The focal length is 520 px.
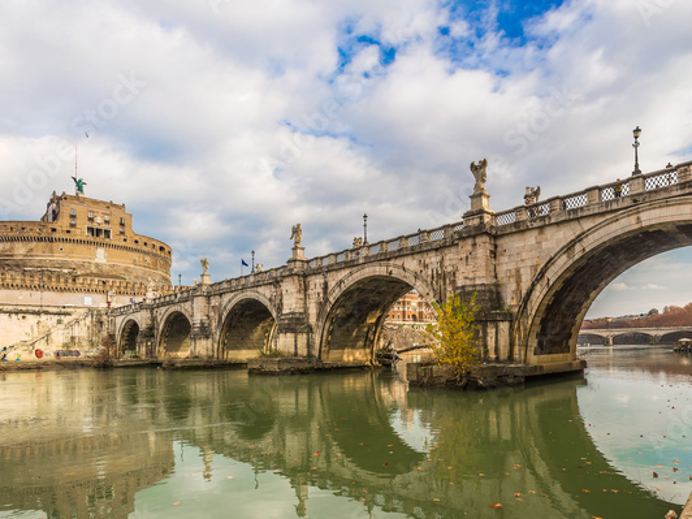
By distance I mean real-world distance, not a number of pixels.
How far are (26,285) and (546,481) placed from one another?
67.4 meters

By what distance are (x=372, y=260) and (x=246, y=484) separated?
796 inches

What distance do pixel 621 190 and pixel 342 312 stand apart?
1816 cm

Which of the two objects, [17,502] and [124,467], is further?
[124,467]

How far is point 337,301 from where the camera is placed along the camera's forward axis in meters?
30.7

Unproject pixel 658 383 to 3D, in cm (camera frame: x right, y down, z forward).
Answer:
(1337, 528, 2039)

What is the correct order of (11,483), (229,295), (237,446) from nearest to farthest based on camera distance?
(11,483), (237,446), (229,295)

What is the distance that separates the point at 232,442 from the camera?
12138mm

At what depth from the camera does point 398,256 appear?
26257 mm

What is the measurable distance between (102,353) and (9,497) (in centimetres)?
5087

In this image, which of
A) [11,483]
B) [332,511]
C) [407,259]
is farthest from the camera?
[407,259]

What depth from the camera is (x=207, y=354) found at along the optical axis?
42232mm

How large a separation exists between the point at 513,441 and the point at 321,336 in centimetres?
2160

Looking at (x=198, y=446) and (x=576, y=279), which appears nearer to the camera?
(x=198, y=446)

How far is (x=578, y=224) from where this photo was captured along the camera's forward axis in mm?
18653

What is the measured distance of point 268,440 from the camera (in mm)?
12300

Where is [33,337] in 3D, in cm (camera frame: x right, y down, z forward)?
(-2922, 758, 5348)

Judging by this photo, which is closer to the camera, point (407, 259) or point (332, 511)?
point (332, 511)

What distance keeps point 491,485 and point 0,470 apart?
874 centimetres

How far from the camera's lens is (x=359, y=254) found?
29.3 metres

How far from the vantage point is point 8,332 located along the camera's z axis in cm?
5200

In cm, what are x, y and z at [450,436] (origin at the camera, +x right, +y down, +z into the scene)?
(242, 403, 1141)

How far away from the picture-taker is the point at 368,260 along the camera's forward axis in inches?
1124
